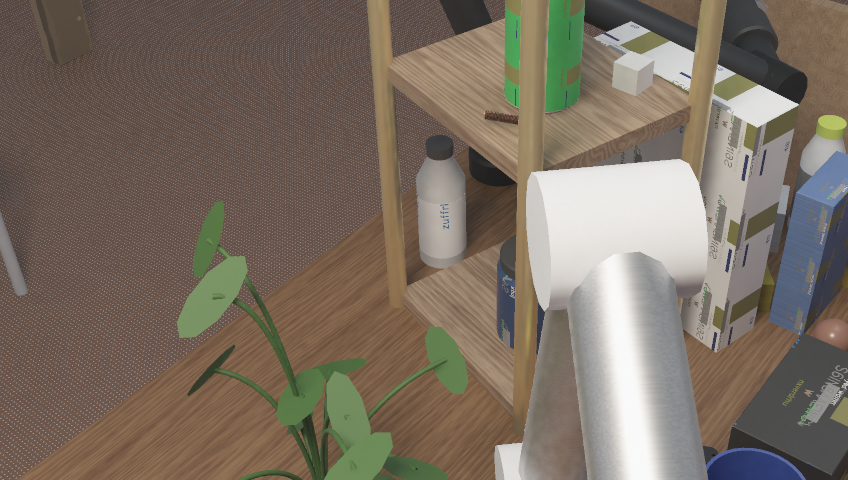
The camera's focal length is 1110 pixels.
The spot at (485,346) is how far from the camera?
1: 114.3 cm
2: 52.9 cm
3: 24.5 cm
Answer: 1
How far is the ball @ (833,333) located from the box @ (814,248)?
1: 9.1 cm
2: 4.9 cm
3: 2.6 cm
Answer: 1
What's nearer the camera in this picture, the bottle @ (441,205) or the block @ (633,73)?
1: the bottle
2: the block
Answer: 2
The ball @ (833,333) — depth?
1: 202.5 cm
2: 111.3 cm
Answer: 2
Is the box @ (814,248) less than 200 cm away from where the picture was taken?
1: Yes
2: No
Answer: 1
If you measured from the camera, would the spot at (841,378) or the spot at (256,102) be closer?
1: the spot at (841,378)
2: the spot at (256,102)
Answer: 1
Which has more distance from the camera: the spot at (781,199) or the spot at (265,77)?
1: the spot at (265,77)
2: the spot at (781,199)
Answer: 1
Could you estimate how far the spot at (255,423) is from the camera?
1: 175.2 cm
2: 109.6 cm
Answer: 2
